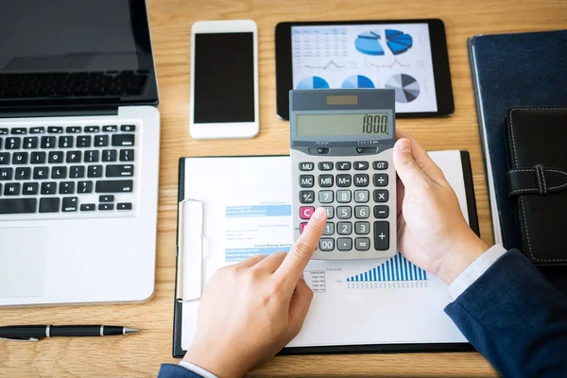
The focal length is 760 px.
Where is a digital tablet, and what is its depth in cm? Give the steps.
Position in the image: (367, 60)
Opposite edges: (276, 53), (448, 70)
Size in the image = sqrt((448 - 276)**2 + (70 - 53)**2) = 173 px
Actual size ~ 20.1 cm
Depth = focal length * actual size / size in the image = 760 * 20.1 / 173 = 88.3 cm
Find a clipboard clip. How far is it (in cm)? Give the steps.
Position in the image: (189, 250)
Opposite edges: (188, 300), (190, 198)
Size in the image = sqrt((190 - 188)**2 + (300 - 198)**2) = 102 px
Actual size ~ 10.7 cm
Depth = focal length * actual size / size in the image = 760 * 10.7 / 102 = 79.7 cm
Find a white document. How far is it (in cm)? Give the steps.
Position in the image: (335, 284)
Opposite edges: (184, 188), (465, 341)
Size in the image = sqrt((465 - 184)**2 + (341 - 188)**2) = 320 px
Actual size ~ 33.4 cm
Depth = focal length * actual size / size in the image = 760 * 33.4 / 320 = 79.3 cm
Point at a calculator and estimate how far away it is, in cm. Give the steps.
Position in the image: (344, 170)
Opposite edges: (335, 91), (355, 259)
Size in the image = sqrt((355 - 335)**2 + (259 - 91)**2) = 169 px
Actual size ~ 17.6 cm
Depth = focal length * actual size / size in the image = 760 * 17.6 / 169 = 79.1 cm
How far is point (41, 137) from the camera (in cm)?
82.2
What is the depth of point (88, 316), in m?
0.786
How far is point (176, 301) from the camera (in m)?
0.785
